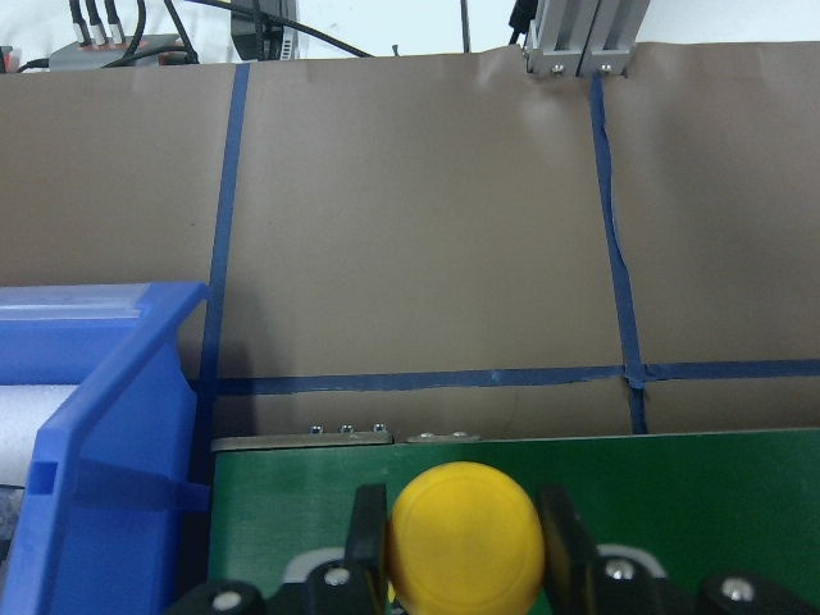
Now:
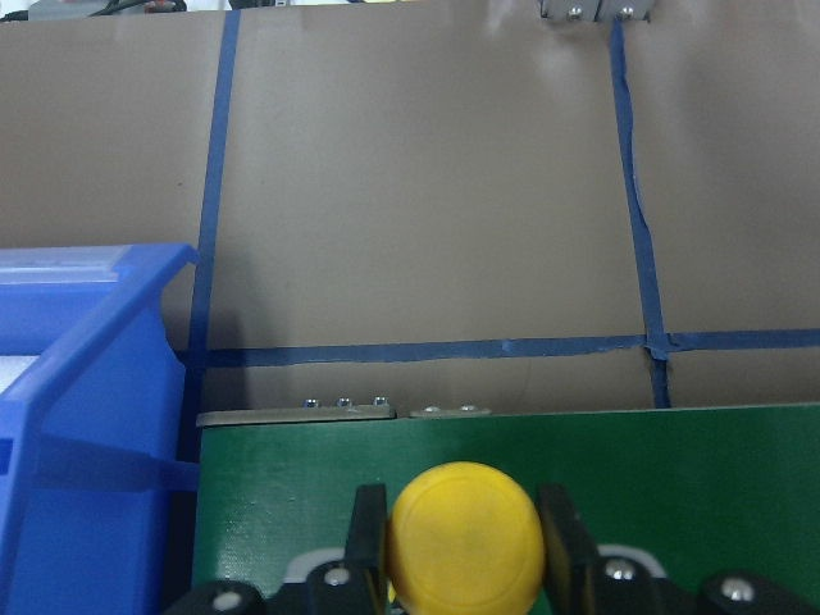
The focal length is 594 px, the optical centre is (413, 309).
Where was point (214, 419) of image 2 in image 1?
[227, 444]
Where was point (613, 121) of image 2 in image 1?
[593, 167]
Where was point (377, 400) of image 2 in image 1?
[376, 427]
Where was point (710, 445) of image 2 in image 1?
[677, 468]
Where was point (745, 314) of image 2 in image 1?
[715, 347]
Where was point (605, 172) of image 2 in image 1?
[586, 215]
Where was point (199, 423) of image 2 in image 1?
[213, 448]
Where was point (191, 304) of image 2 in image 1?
[202, 336]
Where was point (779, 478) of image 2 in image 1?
[739, 498]
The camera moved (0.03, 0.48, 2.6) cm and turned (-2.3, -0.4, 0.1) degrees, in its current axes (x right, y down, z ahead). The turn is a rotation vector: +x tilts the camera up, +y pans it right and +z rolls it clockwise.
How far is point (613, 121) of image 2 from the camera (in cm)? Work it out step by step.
Same point in image 1: (593, 167)
Lens distortion: small
With the camera's turn undone = (593, 167) rotated by (2.3, 0.4, -0.1) degrees = (599, 141)
Disparity in y = 141 - 121 = 20 px
Pixels from centre = 141 - 309 = -168 px
Depth = (focal length × move down - pixels from centre × move ahead) / disparity = (594 × 0.48 - (-168) × 2.6) / 20 = (285.12 - (-436.8)) / 20 = 721.92 / 20 = 36.1 cm
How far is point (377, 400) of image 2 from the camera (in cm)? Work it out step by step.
Same point in image 1: (376, 427)
Lens distortion: small
With the camera's turn undone = (376, 427) rotated by (2.3, 0.4, -0.1) degrees = (381, 402)
Disparity in x = 381 - 377 = 4 px, too small to triangulate
Depth ≈ 30.4 cm
